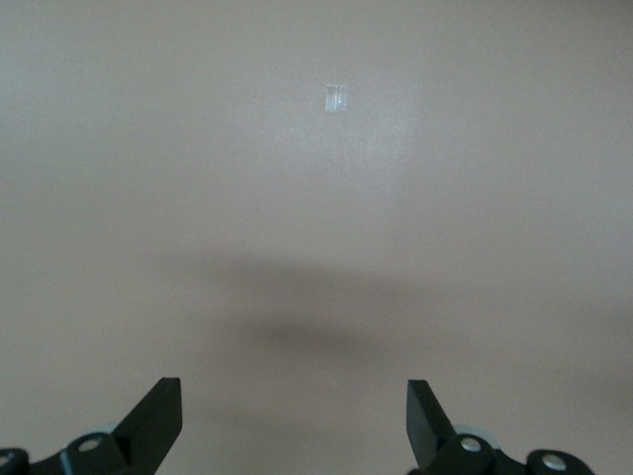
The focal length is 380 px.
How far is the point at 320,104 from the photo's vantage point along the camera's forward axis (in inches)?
17.53

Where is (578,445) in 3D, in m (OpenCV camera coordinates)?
(0.331, 0.261, 0.487)

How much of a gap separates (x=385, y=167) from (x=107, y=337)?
1.356 feet

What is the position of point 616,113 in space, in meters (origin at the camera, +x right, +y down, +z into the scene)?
(0.340, -0.147, 0.435)

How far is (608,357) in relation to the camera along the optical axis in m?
0.475

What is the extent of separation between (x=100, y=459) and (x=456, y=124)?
1.475ft

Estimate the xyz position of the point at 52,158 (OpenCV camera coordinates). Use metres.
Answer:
(-0.325, -0.101, 0.463)

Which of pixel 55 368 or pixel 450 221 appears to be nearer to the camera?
pixel 450 221

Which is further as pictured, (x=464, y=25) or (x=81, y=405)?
(x=81, y=405)

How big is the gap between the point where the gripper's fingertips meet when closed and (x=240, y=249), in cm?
32.5

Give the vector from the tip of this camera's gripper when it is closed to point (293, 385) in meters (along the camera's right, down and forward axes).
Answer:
(-0.024, 0.123, 0.328)

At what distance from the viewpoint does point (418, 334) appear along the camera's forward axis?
0.479 meters

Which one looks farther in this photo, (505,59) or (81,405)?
(81,405)

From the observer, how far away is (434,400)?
13.2 centimetres

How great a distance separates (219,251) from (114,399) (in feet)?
0.821

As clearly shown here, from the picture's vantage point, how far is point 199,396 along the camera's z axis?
498 mm

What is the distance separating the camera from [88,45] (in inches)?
17.37

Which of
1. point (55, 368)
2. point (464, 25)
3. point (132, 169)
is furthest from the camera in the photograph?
point (55, 368)

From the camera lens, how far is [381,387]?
19.22 inches

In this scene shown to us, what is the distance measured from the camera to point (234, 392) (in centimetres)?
49.6

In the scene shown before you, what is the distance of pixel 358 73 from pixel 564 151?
256mm

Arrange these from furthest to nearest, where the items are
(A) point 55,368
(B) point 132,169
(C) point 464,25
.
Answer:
(A) point 55,368
(B) point 132,169
(C) point 464,25

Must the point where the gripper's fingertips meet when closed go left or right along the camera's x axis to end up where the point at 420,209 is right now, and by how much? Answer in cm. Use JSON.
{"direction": "right", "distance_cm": 13.2}

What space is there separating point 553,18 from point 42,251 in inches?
26.25

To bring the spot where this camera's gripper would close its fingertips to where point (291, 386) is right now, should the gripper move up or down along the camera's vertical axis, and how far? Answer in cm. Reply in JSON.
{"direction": "down", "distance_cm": 12.4}

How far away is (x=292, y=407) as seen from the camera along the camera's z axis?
49.6 cm

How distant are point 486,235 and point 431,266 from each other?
75 mm
